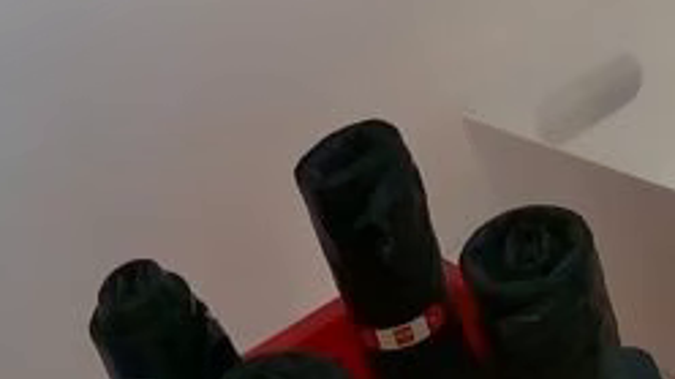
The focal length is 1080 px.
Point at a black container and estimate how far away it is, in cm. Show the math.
Location: (360, 184)
Opposite edges: (357, 325), (443, 291)
Size in the image = √((443 - 357)² + (325 - 291)²) = 92 px
Real size ≈ 3.6 cm
Depth = focal length · real size / size in the image = 1080 · 3.6 / 92 = 42.3 cm
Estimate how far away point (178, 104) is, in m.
0.53
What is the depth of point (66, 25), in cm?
49.9
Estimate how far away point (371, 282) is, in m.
0.40
